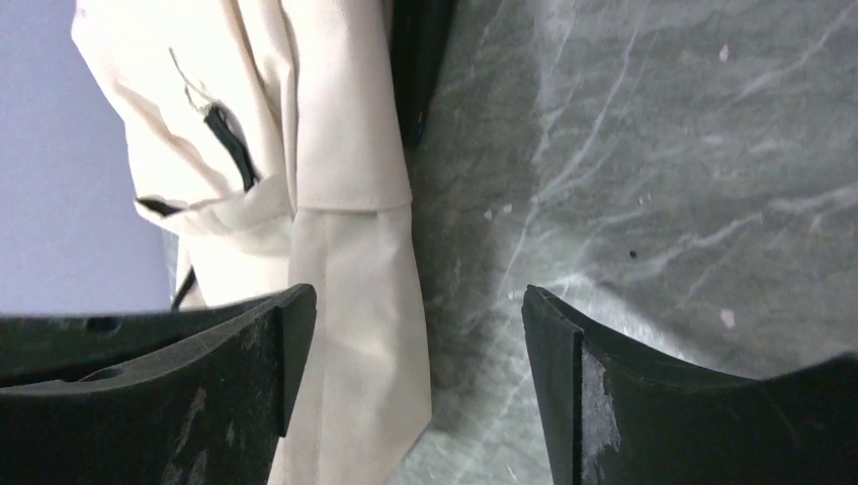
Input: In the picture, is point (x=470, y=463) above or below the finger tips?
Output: below
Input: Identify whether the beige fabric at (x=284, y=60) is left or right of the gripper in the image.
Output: left
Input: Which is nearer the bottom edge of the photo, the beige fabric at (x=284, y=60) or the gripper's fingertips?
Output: the gripper's fingertips
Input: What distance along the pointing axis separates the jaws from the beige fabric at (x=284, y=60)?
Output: 0.083m
